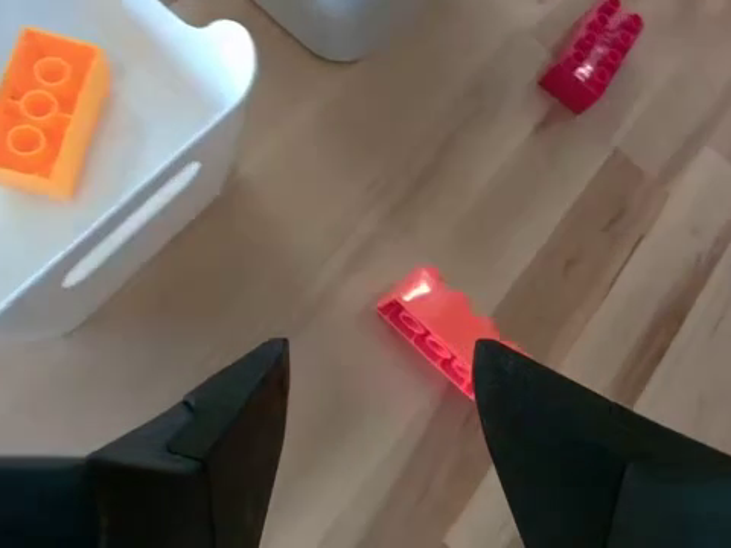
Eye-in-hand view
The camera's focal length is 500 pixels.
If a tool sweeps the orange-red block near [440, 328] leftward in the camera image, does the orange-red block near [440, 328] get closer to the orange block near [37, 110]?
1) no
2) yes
2) yes
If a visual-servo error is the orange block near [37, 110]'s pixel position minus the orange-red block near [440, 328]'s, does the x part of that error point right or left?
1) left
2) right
1) left
